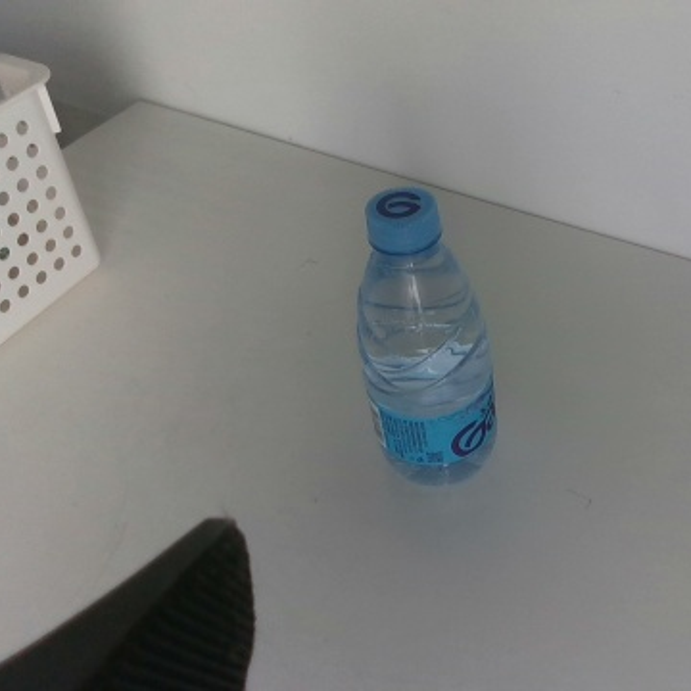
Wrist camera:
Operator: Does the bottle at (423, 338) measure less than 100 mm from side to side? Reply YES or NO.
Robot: YES
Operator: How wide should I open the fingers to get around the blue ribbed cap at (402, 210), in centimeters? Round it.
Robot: About 3 cm
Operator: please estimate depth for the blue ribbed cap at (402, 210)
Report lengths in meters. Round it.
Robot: About 0.37 m
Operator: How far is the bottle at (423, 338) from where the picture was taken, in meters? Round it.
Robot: About 0.39 m
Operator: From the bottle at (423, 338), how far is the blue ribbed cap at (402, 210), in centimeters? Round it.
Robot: About 6 cm
